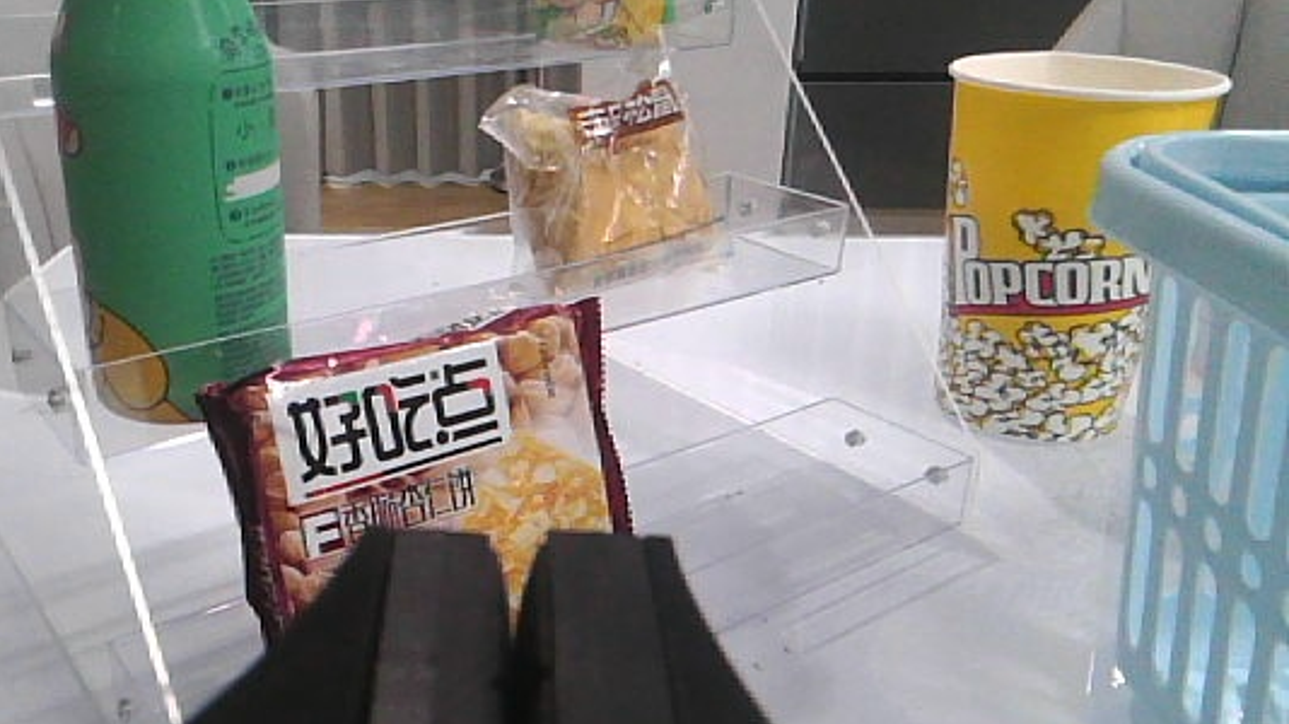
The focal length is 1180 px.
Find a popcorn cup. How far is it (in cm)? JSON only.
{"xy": [1043, 293], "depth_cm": 55.9}
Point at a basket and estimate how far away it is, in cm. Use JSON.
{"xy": [1196, 196], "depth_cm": 31.7}
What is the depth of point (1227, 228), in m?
0.29
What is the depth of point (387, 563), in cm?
10.9
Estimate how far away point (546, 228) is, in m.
0.48
